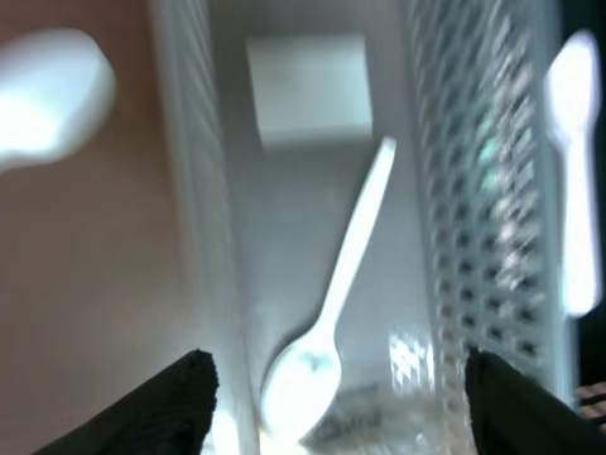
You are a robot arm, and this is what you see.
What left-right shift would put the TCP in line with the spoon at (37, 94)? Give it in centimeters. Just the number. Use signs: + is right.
-13.2
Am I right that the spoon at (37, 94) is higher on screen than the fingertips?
yes
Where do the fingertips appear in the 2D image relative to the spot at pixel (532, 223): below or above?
below
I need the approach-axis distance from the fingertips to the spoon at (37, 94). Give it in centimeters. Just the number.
11.7
